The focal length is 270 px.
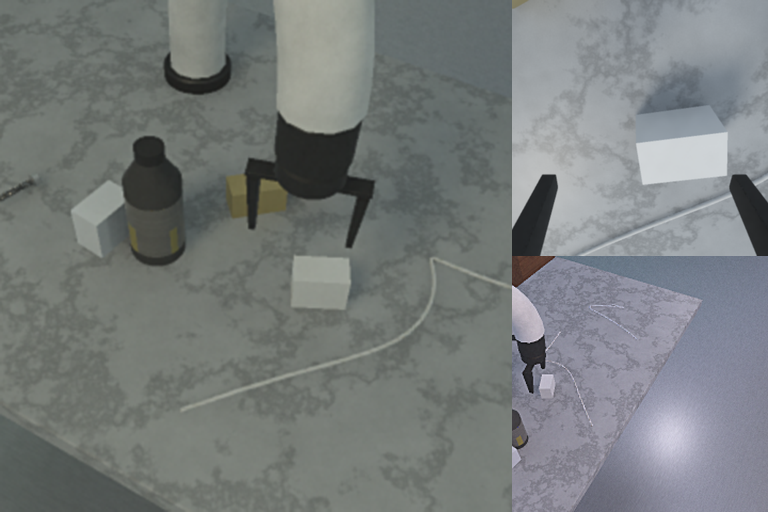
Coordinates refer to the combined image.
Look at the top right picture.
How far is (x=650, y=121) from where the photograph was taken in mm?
190

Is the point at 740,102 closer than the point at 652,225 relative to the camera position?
Yes

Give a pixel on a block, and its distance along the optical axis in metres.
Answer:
(681, 144), 0.167 metres

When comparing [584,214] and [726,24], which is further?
[584,214]

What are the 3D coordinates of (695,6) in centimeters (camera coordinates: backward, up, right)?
(-17.1, 7.7, 3.5)

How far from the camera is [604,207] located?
0.245 meters

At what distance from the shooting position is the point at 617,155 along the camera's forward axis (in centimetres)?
22.0

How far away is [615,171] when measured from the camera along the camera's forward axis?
0.227m

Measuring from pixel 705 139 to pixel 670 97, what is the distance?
0.156 ft

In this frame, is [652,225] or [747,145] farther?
[652,225]

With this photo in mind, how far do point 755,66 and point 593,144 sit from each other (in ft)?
0.432

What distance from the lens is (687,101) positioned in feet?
0.656

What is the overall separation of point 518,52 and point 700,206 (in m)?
0.194

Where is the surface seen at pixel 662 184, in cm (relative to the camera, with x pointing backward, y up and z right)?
(-23.4, -4.9, 1.9)

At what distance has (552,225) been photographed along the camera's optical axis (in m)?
0.255

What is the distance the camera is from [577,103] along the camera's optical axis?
0.651 feet

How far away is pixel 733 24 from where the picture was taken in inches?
6.95

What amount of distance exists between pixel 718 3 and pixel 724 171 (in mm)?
106
